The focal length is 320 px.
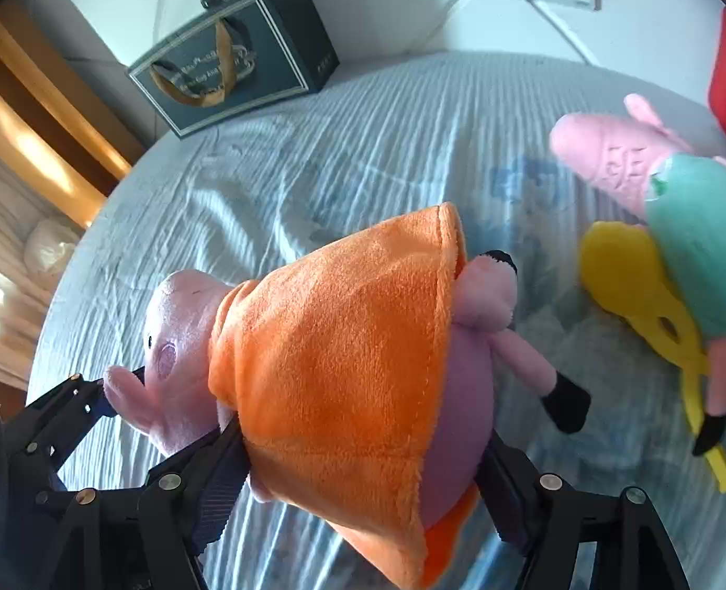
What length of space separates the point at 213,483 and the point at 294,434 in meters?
0.03

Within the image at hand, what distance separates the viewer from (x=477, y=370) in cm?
9.0

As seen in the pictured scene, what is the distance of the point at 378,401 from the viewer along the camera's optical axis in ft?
0.24

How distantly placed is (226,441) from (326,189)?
218 mm

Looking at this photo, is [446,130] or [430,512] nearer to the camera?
[430,512]

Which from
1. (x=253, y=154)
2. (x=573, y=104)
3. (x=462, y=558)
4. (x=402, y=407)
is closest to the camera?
(x=402, y=407)

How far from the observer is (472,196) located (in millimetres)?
214

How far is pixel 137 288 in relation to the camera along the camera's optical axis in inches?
11.29

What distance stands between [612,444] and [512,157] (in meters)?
0.21

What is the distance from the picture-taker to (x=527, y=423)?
0.456ft

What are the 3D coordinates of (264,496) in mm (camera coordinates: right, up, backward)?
(-36, -71, -96)

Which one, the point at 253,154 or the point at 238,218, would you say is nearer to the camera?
the point at 238,218

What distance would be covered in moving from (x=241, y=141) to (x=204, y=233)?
15.7 centimetres

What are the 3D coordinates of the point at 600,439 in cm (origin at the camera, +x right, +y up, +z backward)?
(12.4, -7.1, -12.2)

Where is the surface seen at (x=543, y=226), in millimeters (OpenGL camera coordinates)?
(119, 48, -188)

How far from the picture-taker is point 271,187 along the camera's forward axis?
285 mm

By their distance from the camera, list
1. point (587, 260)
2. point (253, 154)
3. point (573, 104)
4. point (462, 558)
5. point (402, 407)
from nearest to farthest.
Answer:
1. point (402, 407)
2. point (462, 558)
3. point (587, 260)
4. point (573, 104)
5. point (253, 154)

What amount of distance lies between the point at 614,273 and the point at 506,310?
0.319 ft

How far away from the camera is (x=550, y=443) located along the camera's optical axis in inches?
5.12

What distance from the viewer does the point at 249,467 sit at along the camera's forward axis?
94mm

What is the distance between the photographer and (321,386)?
8.3 centimetres

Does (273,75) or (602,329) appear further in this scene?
(273,75)

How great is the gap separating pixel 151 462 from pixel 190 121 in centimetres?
48.2
